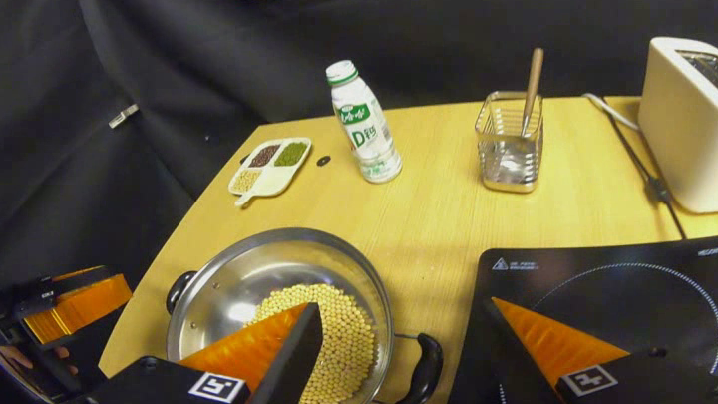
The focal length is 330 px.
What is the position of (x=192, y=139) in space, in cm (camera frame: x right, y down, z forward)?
(-55.8, -21.8, 94.6)

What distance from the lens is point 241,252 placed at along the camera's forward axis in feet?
1.25

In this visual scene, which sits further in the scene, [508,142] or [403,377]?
[508,142]

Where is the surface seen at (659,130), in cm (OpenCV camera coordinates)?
(40.1, -9.6, 27.6)

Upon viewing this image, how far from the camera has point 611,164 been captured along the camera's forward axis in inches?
13.48

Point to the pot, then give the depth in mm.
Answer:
[235, 280], 384 mm

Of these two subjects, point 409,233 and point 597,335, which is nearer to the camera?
point 597,335

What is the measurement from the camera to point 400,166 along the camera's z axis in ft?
1.62

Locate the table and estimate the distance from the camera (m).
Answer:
[435,230], 0.395 m

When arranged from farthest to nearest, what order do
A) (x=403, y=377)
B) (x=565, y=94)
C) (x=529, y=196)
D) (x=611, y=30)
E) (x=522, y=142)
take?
(x=565, y=94)
(x=611, y=30)
(x=529, y=196)
(x=522, y=142)
(x=403, y=377)

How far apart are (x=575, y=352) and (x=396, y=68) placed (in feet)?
2.35

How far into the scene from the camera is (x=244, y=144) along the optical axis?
79.1 centimetres

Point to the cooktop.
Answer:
[654,290]

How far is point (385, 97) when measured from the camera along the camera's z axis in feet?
2.43

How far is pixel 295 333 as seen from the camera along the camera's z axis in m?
0.12

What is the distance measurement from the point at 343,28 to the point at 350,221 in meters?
0.49

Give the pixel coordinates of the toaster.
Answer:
[709, 123]

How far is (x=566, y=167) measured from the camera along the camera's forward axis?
36.9 centimetres

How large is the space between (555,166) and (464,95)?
0.38 m

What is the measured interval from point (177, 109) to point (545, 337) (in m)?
1.08

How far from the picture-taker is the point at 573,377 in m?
0.07
